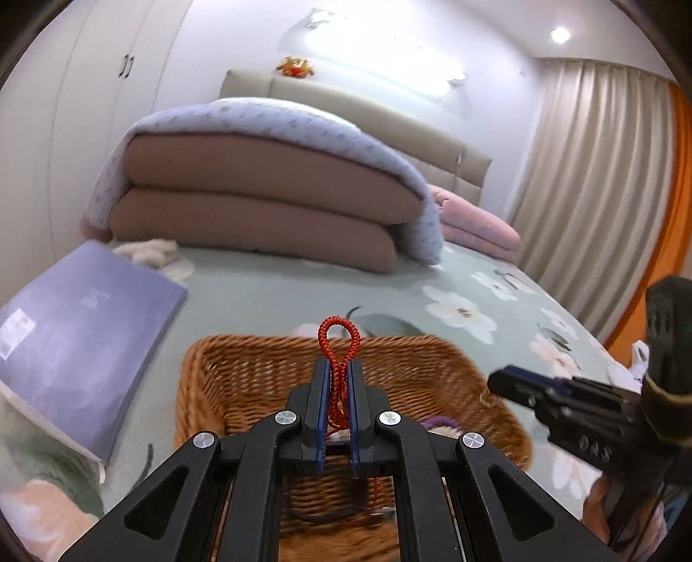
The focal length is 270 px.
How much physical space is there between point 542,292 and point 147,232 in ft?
4.96

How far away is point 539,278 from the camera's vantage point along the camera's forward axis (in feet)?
5.19

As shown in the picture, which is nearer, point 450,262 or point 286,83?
point 450,262

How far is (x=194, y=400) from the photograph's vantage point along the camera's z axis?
148mm

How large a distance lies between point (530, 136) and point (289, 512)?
272.9 cm

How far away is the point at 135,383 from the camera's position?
186 mm

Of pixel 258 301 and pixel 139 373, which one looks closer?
pixel 139 373

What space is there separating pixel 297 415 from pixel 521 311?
32.79 inches

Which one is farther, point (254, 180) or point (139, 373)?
point (254, 180)

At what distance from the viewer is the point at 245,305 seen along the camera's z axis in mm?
353

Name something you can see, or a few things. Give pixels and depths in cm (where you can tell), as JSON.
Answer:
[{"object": "basket", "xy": [433, 359], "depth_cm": 29.3}, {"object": "red cord", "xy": [339, 346]}]

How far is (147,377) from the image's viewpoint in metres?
0.20

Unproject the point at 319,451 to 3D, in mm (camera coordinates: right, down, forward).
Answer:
(-6, 46, 70)

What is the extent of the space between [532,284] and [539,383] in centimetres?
129.7

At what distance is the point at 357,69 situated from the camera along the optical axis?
1.25m

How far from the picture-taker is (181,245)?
43.4 cm

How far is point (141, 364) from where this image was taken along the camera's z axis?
20.1 cm

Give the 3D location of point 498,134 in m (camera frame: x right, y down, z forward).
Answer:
(1.272, -1.300, 1.582)
